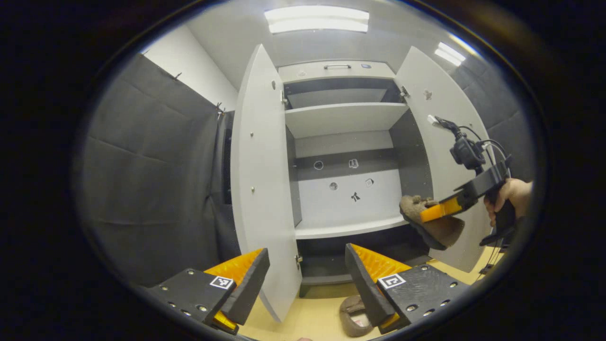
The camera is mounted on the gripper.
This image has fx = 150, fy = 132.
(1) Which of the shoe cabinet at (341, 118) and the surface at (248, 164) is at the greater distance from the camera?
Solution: the shoe cabinet at (341, 118)
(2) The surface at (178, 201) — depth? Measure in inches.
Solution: 27.3 in
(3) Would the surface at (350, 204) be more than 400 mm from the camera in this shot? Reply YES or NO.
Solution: YES
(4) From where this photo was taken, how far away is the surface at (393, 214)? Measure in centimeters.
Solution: 59.1 cm
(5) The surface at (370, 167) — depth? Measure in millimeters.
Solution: 692 mm
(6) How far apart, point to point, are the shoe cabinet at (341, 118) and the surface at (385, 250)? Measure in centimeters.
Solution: 67.8 cm
